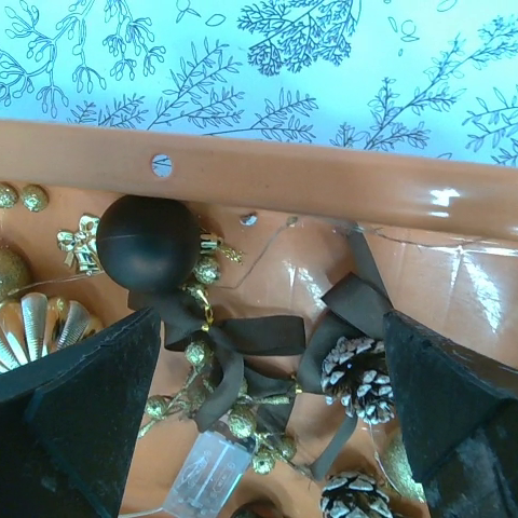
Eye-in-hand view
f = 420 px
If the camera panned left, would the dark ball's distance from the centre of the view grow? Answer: no
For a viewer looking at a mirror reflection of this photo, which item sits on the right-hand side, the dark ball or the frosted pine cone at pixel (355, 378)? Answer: the dark ball
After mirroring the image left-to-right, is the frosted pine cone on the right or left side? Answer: left
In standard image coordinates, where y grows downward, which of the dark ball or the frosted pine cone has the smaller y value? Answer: the dark ball
